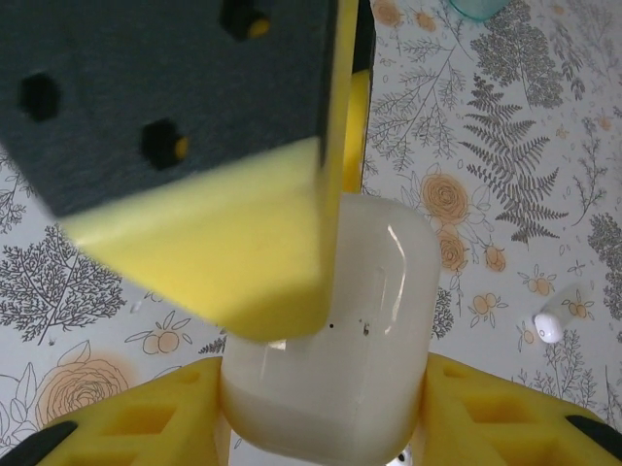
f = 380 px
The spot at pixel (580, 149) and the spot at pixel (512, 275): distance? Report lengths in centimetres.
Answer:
16.5 centimetres
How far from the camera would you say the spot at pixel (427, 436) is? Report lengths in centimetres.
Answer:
7.9 centimetres
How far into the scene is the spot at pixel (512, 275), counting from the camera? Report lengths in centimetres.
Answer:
27.7 centimetres
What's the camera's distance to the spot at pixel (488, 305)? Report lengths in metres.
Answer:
0.262 metres
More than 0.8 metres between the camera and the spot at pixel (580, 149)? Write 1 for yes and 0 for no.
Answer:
0
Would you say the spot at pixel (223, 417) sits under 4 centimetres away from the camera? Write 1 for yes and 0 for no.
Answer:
0
